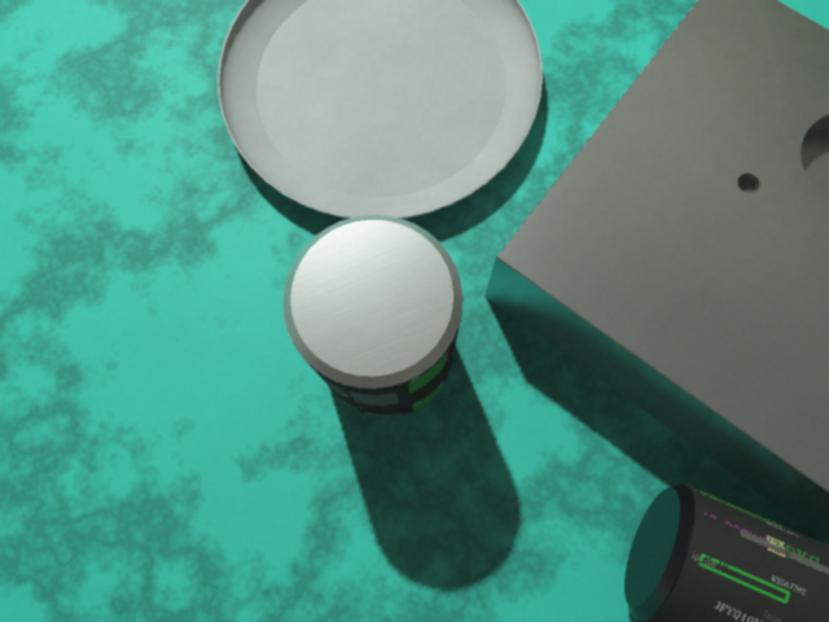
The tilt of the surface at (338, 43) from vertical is 90 degrees.
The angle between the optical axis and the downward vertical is 15 degrees.
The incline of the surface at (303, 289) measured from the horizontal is 0 degrees.
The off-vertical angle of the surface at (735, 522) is 46 degrees.
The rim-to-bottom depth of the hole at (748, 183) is 0.8 centimeters.
